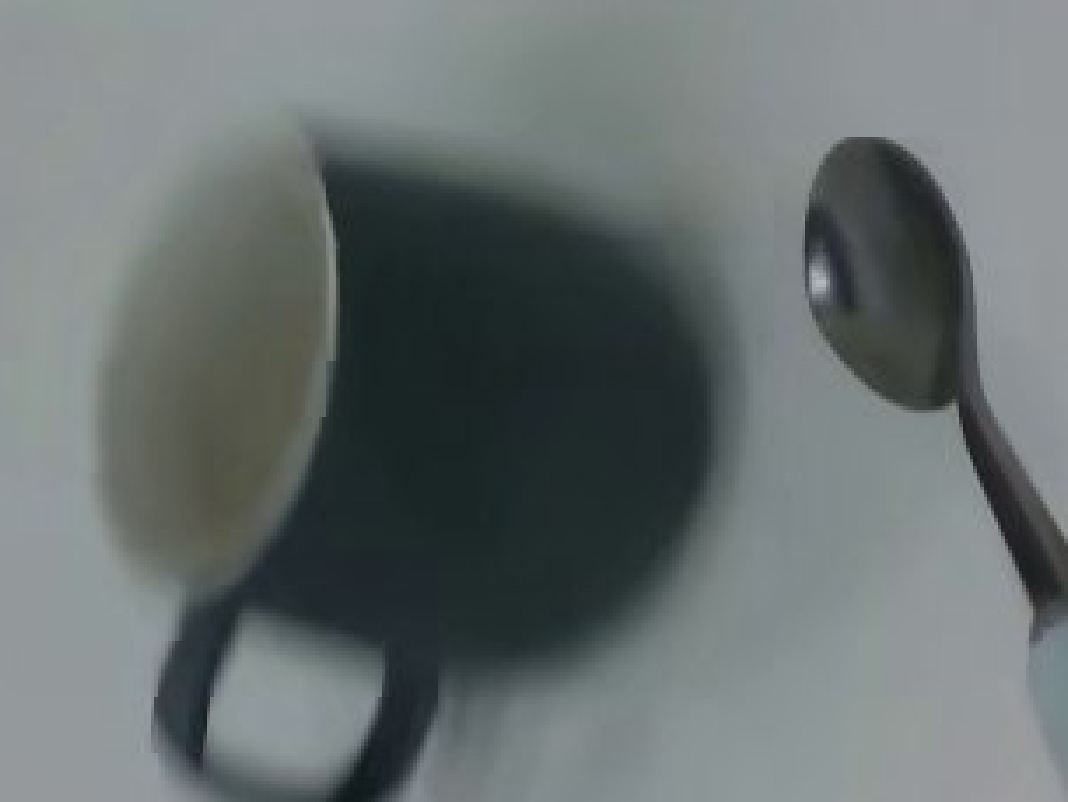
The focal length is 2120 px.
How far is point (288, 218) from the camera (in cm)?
35.7
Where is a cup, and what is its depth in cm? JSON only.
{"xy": [411, 401], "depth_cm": 34.4}
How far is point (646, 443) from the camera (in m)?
0.377
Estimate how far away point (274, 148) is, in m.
0.357
